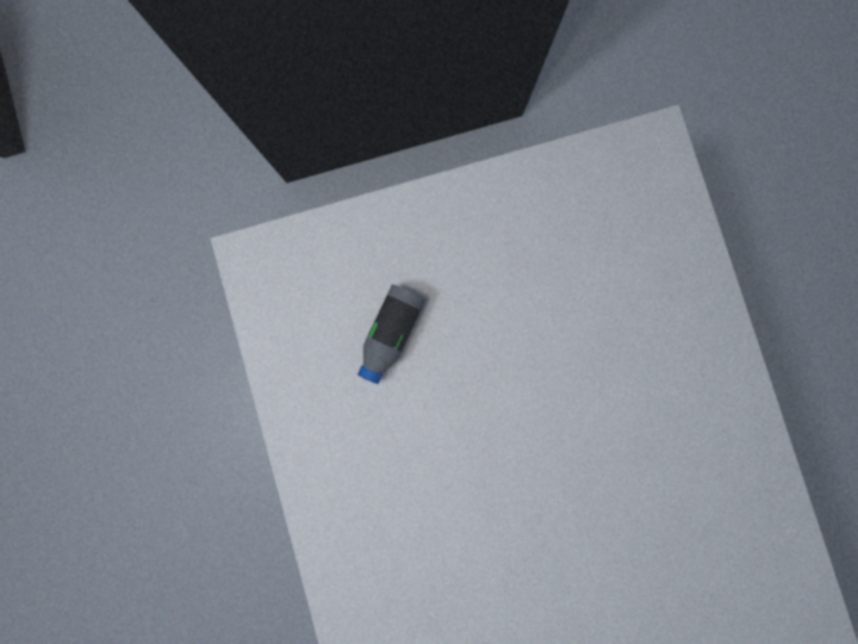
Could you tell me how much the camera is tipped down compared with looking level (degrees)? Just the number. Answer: 87
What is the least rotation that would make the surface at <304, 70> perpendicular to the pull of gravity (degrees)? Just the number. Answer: 90
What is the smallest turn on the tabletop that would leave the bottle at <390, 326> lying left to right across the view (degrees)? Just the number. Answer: 65
